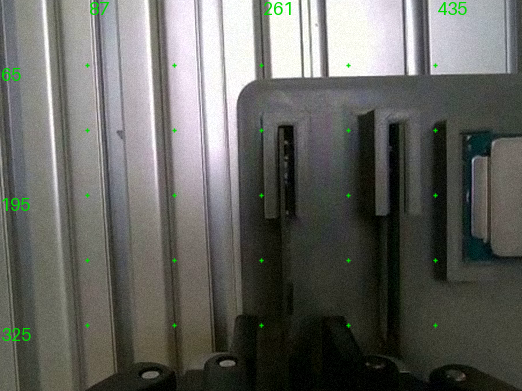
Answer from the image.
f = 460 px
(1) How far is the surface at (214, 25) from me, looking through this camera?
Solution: 17.3 centimetres.
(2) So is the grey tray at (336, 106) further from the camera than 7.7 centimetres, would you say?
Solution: Yep.
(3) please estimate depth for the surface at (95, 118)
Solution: 17.3 centimetres.
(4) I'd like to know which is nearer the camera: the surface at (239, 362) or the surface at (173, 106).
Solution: The surface at (239, 362).
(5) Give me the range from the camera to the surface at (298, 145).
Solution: 15.2 centimetres.
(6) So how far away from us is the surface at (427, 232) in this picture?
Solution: 16.9 centimetres.
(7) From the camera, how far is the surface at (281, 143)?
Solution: 15.1 centimetres.
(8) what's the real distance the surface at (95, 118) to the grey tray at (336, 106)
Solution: 9.2 centimetres.
